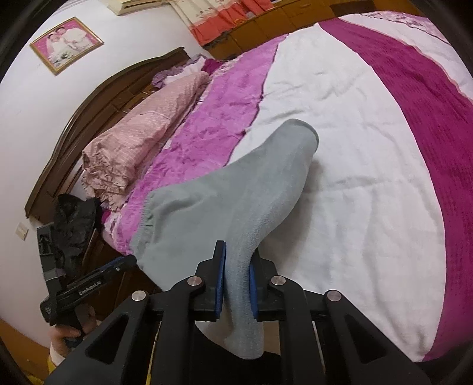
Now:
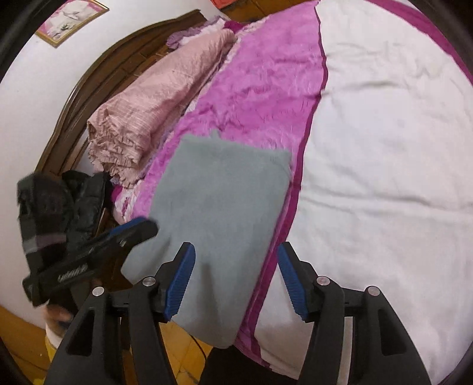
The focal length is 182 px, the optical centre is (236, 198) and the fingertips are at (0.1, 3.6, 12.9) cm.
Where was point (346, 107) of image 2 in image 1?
[254, 138]
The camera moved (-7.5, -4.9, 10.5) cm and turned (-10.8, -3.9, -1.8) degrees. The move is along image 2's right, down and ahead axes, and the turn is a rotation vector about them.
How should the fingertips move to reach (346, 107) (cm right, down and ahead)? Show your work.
Match in image 1: (254, 138)
Lens distortion: too large to triangulate
Estimated depth ~ 16.9 cm
Right of the camera ~ 13.2 cm
Down from the camera ~ -10.9 cm
From the fingertips = (right, down, depth) - fingertips = (13.2, -10.9, 16.9) - (0.1, 3.6, 12.9) = (13.1, -14.5, 4.0) cm
Would the fingertips close on that exact spot? no
